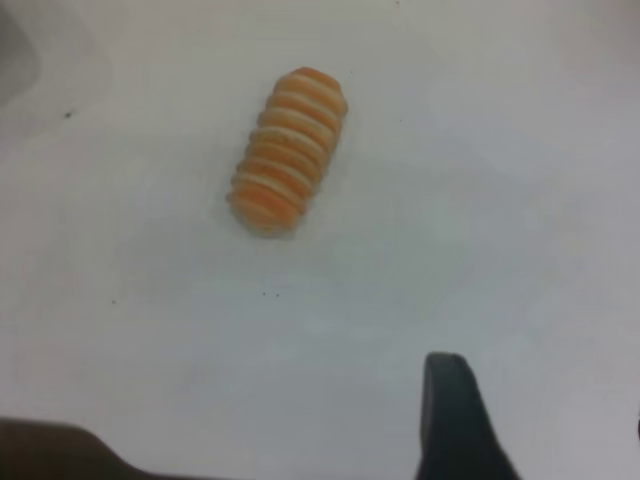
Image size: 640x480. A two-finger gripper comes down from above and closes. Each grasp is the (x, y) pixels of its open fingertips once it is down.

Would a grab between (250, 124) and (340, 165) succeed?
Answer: Yes

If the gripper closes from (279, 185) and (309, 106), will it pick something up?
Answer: No

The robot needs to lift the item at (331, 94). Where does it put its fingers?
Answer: [[240, 138], [340, 170]]

